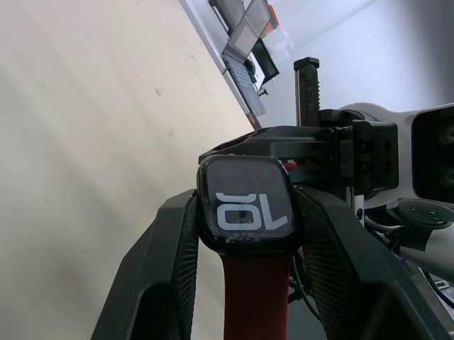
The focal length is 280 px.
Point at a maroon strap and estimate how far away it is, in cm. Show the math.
Position in the image: (256, 281)
Edges: (225, 298), (287, 298)
Size in the image = 287 - 225 = 62 px
Physical size ~ 2.0 cm
Distance from the camera = focal length * physical size / size in the image = 280 * 2.0 / 62 = 9.0 cm
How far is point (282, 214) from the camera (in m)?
0.090
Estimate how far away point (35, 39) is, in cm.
19.5
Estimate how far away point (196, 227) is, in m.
0.090
